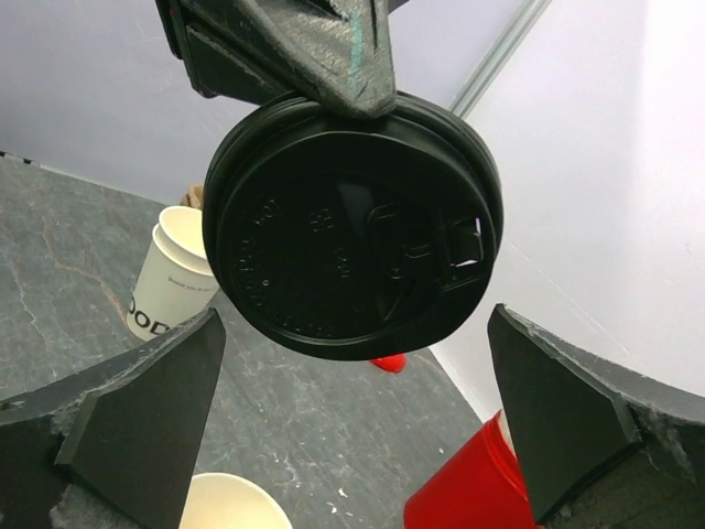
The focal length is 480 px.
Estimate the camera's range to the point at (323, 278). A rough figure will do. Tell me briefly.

In camera coordinates, the point at (323, 278) has a depth of 13cm.

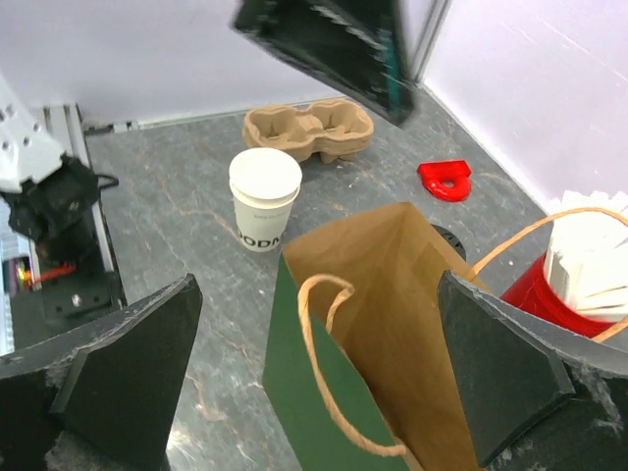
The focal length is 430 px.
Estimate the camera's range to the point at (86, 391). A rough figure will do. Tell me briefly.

In camera coordinates, the point at (86, 391) has a depth of 8cm.

